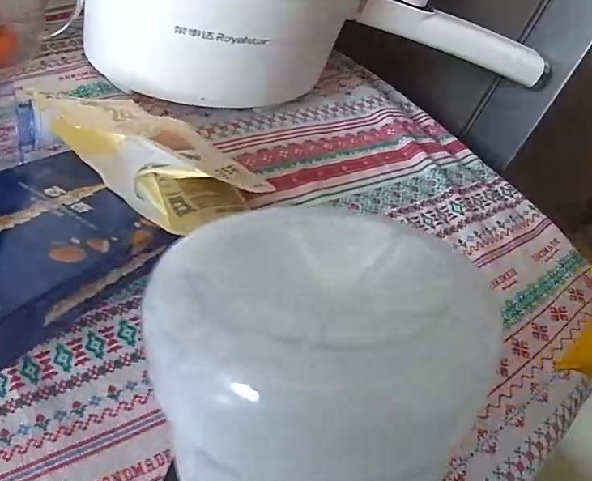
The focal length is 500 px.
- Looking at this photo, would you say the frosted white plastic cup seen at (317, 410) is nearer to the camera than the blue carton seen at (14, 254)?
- Yes
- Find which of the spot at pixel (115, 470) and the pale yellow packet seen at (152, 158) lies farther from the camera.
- The pale yellow packet seen at (152, 158) is further away.
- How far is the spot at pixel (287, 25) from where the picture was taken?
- Somewhere near 33.2 centimeters.
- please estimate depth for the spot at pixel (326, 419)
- Looks like 4.9 centimeters.
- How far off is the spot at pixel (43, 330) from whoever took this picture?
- 17.0 centimeters, roughly.
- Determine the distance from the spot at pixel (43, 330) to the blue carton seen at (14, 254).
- The distance is about 3.3 centimeters.
